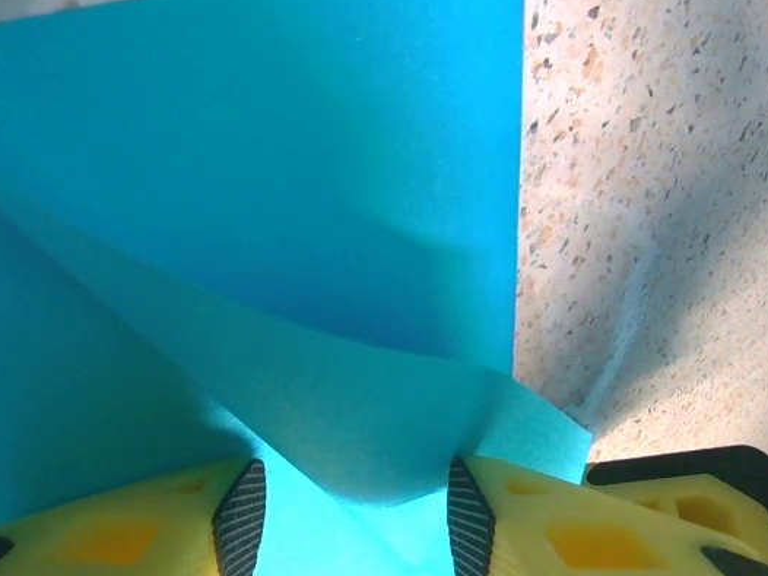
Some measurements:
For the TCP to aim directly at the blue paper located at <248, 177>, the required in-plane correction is 1.3 centimetres to the left and 5.1 centimetres up.
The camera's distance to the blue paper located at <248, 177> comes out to 7.1 centimetres.
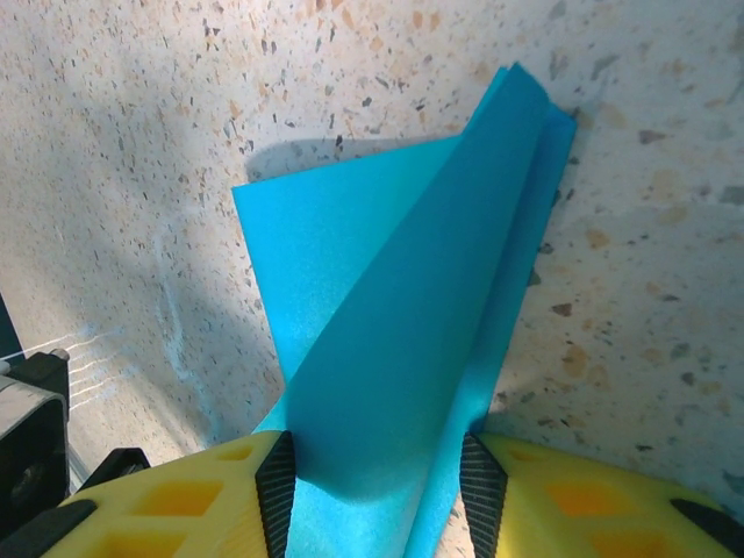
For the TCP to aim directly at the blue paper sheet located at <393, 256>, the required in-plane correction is 0.2 centimetres to the right and 4.5 centimetres up.
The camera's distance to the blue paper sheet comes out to 7.1 centimetres.
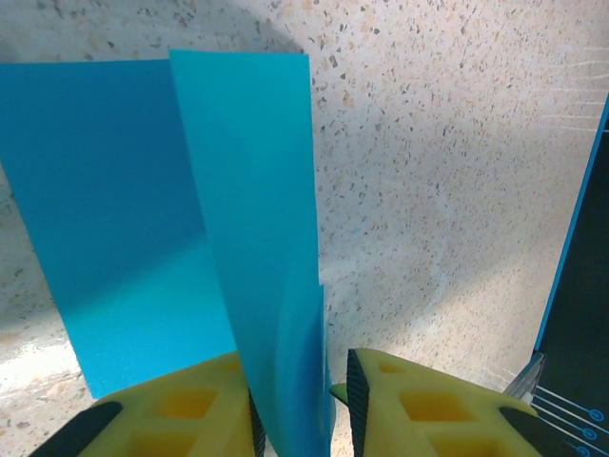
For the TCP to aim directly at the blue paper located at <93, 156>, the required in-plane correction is 5.6 centimetres to the left and 4.6 centimetres up.
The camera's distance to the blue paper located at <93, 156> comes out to 9.4 centimetres.
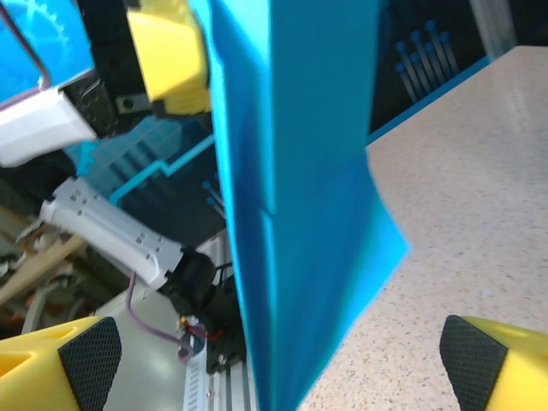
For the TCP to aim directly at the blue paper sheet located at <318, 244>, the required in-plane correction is 1.4 centimetres to the right and 1.0 centimetres up.
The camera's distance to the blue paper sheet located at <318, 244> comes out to 11.6 centimetres.
